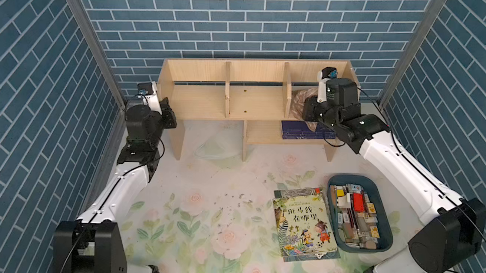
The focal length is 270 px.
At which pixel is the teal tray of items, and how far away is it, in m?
(361, 222), 0.861 m
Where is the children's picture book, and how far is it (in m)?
(306, 230), 0.860 m
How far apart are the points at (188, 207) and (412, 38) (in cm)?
101.9
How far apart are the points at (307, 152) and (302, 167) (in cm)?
7.7
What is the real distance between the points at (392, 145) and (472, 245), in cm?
20.1
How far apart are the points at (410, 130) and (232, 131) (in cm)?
70.9
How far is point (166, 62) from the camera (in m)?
0.843
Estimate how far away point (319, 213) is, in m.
0.895
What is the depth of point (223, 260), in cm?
81.6
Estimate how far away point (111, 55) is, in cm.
107.5
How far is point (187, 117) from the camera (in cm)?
84.9
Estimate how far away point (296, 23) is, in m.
0.979
